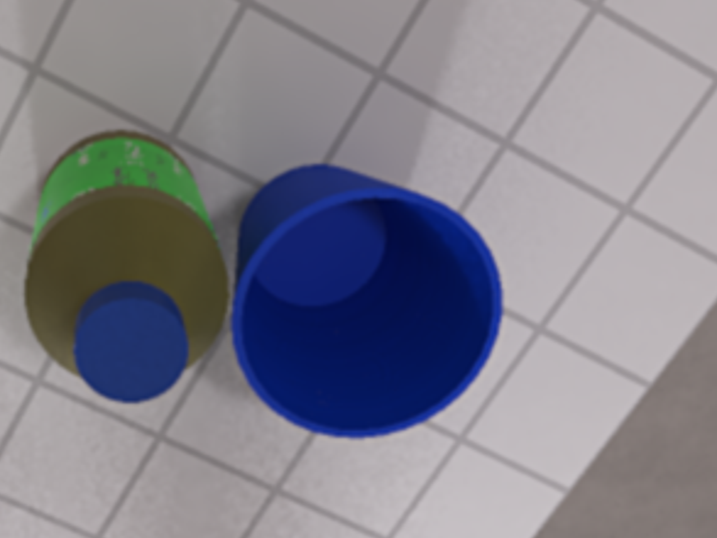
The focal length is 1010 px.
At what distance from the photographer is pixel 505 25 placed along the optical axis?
15.34 inches

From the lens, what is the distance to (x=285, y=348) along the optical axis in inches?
14.45

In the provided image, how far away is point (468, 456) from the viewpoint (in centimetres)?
45.0

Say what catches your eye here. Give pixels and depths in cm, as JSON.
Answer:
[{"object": "cup", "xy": [360, 302], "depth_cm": 40.1}, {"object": "bottle", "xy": [123, 267], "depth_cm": 26.8}]

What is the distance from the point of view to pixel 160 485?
0.42 metres

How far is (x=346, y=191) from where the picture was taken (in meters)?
0.31
